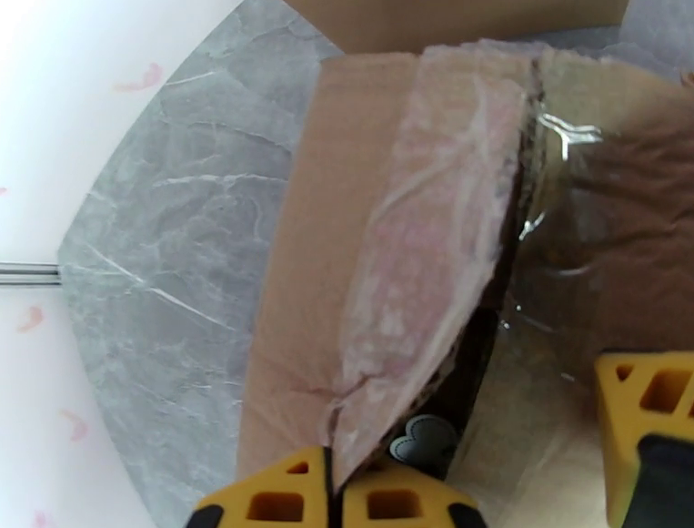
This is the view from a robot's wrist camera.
Please tell me the depth of the spot at x=44, y=444 as seen from the camera. In cm, please. Around 36.8 centimetres.
How far would I have to move to get from the spot at x=110, y=318 to the spot at x=299, y=517 in a straight line in cm? I'd say 45.6 centimetres.
Is the spot at x=256, y=70 nearer than 20 centimetres to the camera or not? (yes/no) no
Depth-wise, which is further back, the spot at x=110, y=318 or the spot at x=299, y=517? That would be the spot at x=110, y=318.
Is it the spot at x=464, y=487 or the spot at x=221, y=420 that's closer to the camera? The spot at x=464, y=487 is nearer the lens.
Let me know the depth of the spot at x=521, y=97. In cm, please. Its depth is about 7.1 centimetres.
